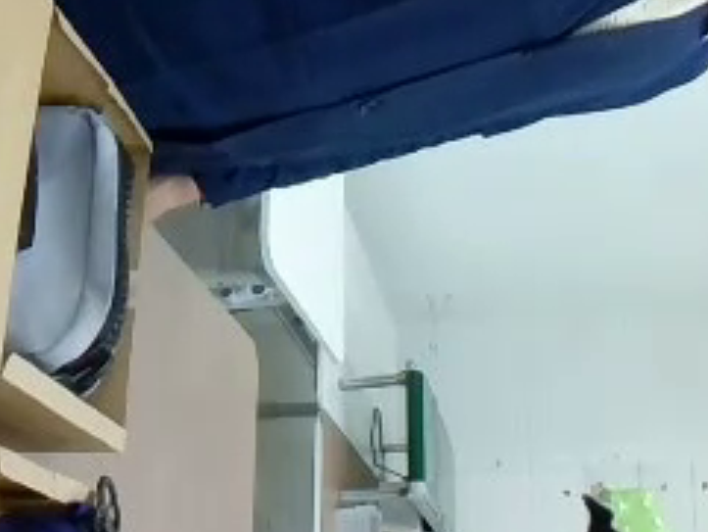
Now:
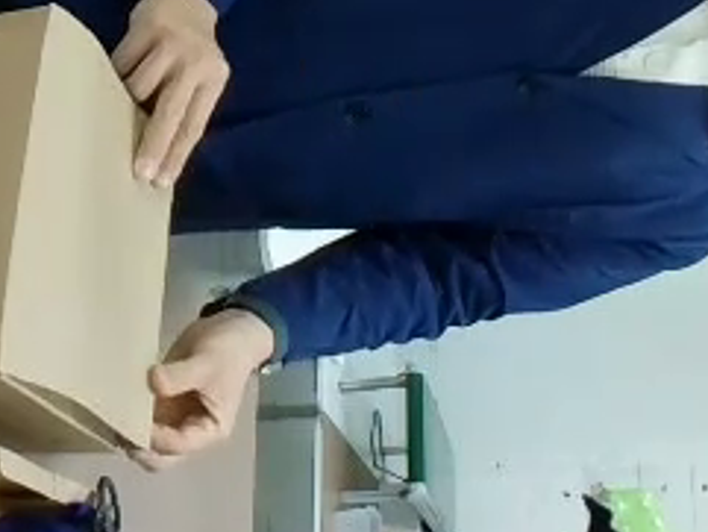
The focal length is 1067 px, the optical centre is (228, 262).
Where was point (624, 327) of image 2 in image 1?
[624, 325]
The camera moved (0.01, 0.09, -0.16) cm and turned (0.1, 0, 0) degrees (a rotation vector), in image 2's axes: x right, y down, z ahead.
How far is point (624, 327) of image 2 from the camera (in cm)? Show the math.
In image 1: (624, 325)
Lens distortion: too large to triangulate
Estimated depth ≈ 354.3 cm
